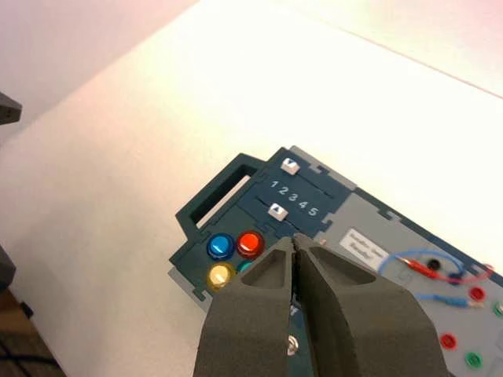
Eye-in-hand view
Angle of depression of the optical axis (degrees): 59
